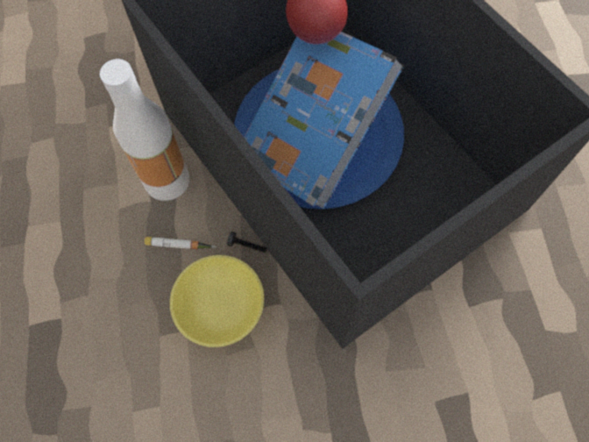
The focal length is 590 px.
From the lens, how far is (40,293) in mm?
726

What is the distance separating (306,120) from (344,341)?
26.0 centimetres

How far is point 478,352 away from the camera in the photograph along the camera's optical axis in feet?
2.267

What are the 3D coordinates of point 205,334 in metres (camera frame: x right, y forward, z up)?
(-0.104, 0.693, -0.133)

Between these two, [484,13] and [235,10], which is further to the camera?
[235,10]

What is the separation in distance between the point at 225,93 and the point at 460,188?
13.57 inches

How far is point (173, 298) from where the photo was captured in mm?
692

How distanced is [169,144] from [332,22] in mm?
226

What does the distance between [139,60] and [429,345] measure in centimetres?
56.1

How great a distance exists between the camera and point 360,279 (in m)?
0.724

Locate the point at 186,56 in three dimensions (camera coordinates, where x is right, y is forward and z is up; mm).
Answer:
(-135, 739, 204)

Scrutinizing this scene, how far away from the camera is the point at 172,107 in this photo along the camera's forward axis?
0.741 meters

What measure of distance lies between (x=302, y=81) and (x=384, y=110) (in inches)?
5.64

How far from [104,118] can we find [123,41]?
13.2 cm

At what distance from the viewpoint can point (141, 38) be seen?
0.648 m

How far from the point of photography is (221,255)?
0.711 meters

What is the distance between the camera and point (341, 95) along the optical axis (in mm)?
687

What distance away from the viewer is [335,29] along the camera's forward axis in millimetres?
658

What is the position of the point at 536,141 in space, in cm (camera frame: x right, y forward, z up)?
(26.6, 65.2, 8.7)
